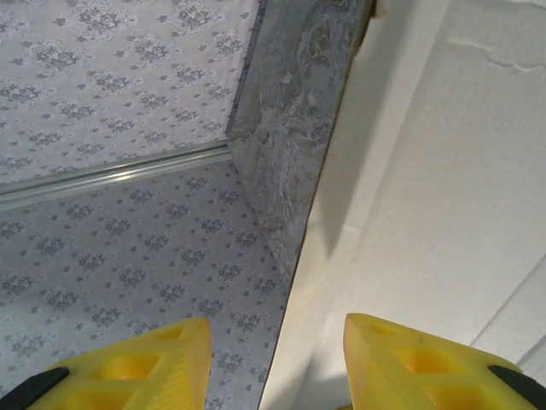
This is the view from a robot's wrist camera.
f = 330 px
Say how much deeper pixel [57, 254] sits than pixel [84, 106]. Reply in plain English.
Pixel [57, 254] is 10.2 cm farther back.
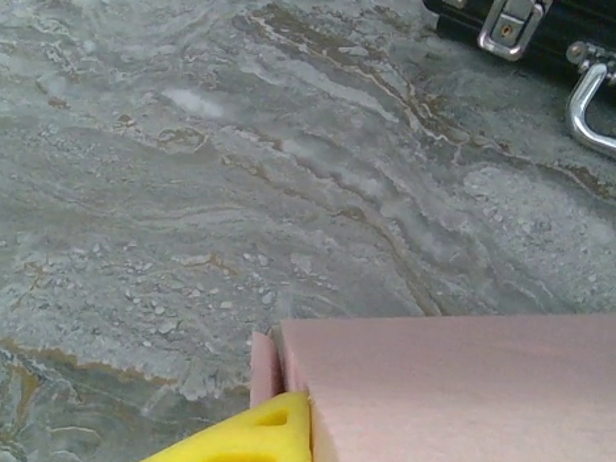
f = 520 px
Say how much deeper pixel [155, 8] sits than pixel [311, 421]. Reply in plain English.
Pixel [155, 8] is 21.6 cm farther back.
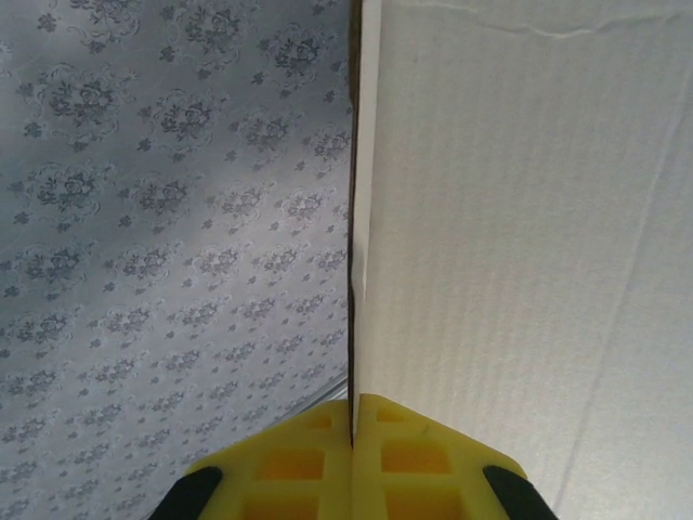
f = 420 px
Say how much deeper pixel [321, 113] sits than pixel [651, 57]. Reply in plain English.
Pixel [321, 113] is 37.7 cm farther back.
